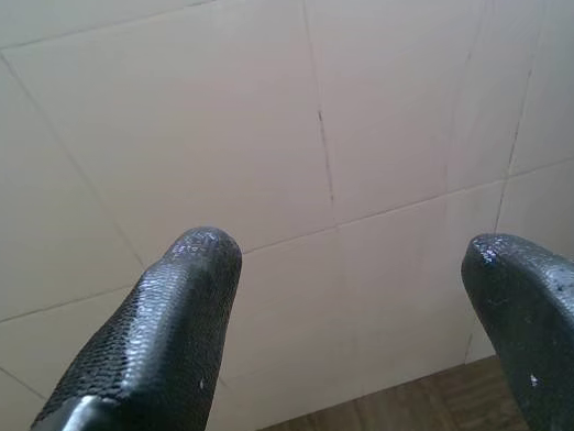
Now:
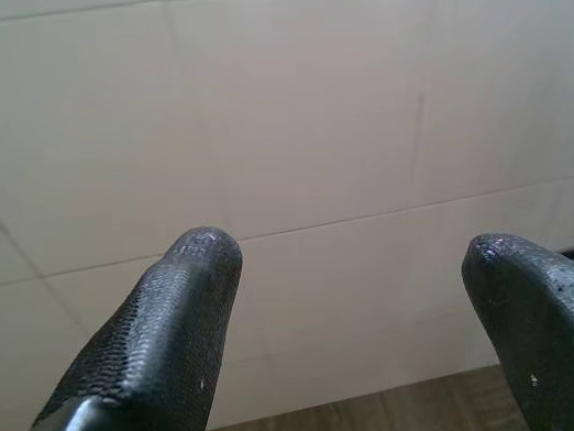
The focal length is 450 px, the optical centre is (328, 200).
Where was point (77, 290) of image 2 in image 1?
[1, 341]
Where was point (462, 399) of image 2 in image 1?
[437, 401]
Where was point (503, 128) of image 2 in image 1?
[418, 137]
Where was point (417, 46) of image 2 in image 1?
[300, 67]
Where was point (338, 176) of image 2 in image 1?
[249, 204]
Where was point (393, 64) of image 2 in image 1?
[278, 87]
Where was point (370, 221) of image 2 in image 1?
[297, 243]
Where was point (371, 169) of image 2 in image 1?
[283, 193]
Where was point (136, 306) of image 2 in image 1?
on the gripper
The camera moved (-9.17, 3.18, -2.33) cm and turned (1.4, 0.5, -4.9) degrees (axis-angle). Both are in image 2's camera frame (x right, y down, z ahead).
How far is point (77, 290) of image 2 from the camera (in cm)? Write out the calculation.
In image 1: (1, 341)
Lens distortion: small
Without the rotation = (1, 341) rotated by (-1.4, -0.5, 4.9) degrees = (-19, 325)
Parallax in x = -19 - 77 = -96 px
Pixels from centre = -19 - 328 = -347 px
Depth = (focal length × move right - pixels from centre × move ahead) / parallax = (450 × (-9.17) - (-347) × (-2.33)) / (-96) = (-4126.5 - 808.51) / (-96) = -4935.01 / (-96) = 51.4 cm
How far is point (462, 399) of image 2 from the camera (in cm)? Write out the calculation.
In image 1: (437, 401)
Lens distortion: small
Without the rotation = (437, 401) rotated by (-1.4, -0.5, 4.9) degrees = (416, 422)
Parallax in x = 416 - 462 = -46 px
Pixels from centre = 416 - 328 = 88 px
Depth = (focal length × move right - pixels from centre × move ahead) / parallax = (450 × (-9.17) - 88 × (-2.33)) / (-46) = (-4126.5 - (-205.04)) / (-46) = -3921.46 / (-46) = 85.2 cm
